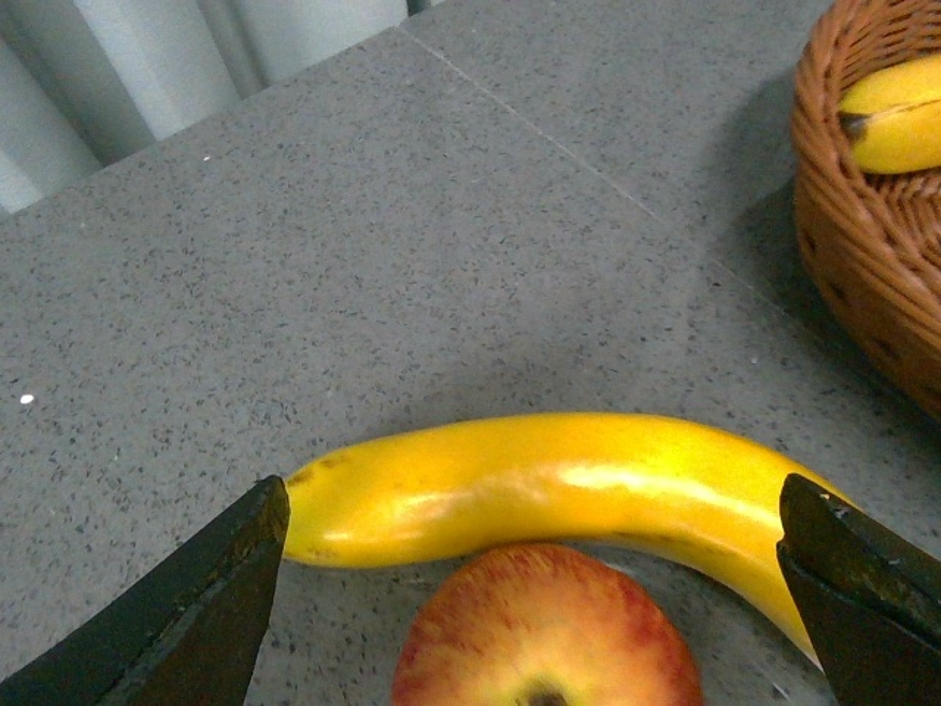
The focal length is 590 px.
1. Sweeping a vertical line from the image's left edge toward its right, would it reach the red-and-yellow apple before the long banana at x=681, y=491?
yes
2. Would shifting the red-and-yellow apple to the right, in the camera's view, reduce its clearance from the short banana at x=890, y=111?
yes
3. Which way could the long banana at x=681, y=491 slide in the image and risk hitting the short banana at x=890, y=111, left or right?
right
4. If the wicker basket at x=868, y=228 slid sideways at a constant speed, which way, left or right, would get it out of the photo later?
left
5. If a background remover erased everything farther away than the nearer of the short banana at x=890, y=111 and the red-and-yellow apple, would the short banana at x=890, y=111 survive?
no
